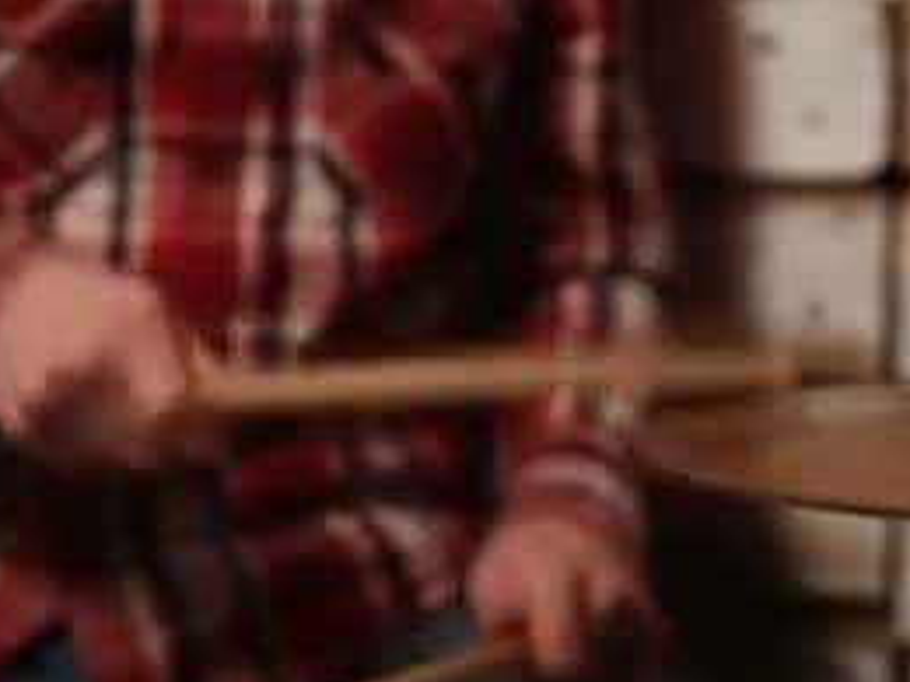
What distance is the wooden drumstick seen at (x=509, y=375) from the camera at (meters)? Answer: Maybe 1.596 meters.
